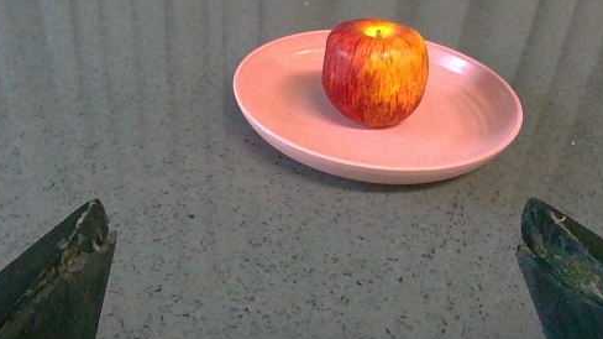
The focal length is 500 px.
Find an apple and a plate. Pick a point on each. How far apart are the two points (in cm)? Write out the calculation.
Apple: at (373, 71), depth ≈ 29.2 cm
Plate: at (461, 131), depth ≈ 32.9 cm
Offset in the image plane ≈ 7.8 cm
Depth offset = 32.9 - 29.2 = 3.7 cm
Total distance = √(offset in the image plane² + depth offset²) = √(7.8² + 3.7²) = 8.6 cm
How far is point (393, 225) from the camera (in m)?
0.258
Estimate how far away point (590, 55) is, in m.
0.474
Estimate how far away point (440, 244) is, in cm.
24.6
